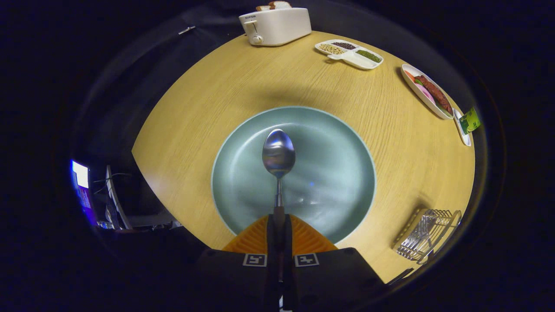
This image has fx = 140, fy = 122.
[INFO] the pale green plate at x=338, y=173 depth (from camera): 6.5 in
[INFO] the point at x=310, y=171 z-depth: 6.8 in
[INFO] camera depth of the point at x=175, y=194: 8.0 in
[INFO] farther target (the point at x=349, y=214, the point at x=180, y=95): The point at x=180, y=95
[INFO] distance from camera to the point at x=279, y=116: 7.0 in
